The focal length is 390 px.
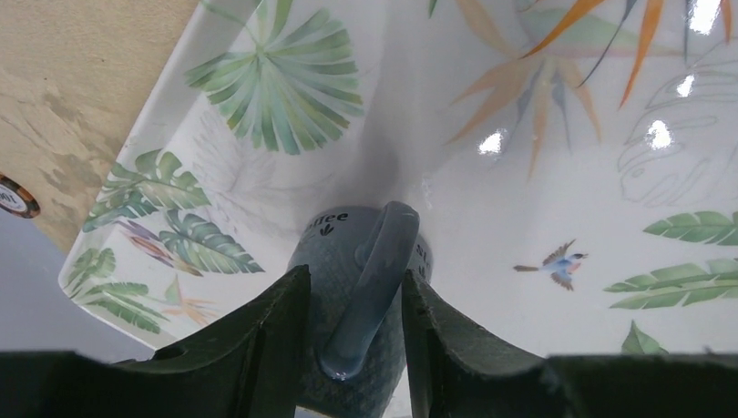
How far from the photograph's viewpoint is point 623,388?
3.1 centimetres

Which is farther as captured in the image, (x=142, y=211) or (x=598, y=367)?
(x=142, y=211)

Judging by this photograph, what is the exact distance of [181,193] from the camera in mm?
212

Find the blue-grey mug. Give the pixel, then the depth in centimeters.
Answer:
[325, 255], 16.7 centimeters

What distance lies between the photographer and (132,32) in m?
0.16

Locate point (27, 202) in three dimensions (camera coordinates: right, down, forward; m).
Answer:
(-0.230, -0.004, 0.266)

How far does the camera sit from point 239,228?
0.717 feet

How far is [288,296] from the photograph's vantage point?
4.36 inches

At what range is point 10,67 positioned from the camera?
190mm

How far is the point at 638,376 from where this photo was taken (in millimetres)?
32

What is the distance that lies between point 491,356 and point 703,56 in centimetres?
11.2

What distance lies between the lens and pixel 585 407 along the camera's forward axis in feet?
0.10

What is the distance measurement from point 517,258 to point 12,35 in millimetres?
249

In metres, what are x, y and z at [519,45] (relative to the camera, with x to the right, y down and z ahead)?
(0.047, -0.052, 0.122)

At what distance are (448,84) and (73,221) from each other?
10.94 inches

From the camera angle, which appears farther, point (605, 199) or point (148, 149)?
point (148, 149)

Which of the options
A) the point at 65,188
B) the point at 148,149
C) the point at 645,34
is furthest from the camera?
the point at 65,188

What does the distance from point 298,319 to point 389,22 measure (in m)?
0.10
